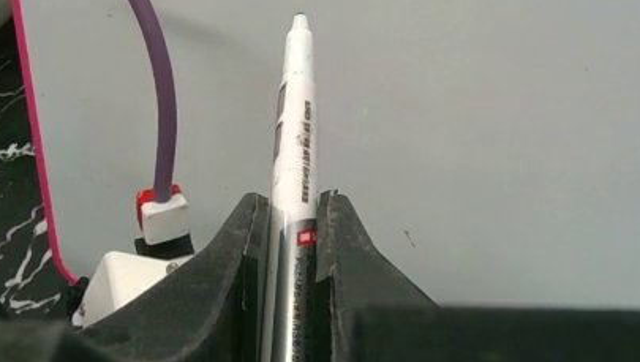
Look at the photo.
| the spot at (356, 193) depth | 0.34 metres |
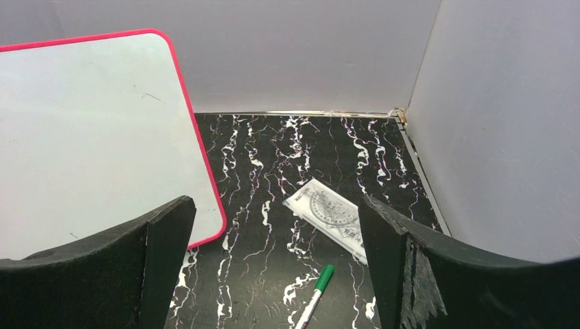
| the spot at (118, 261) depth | 0.08 metres |
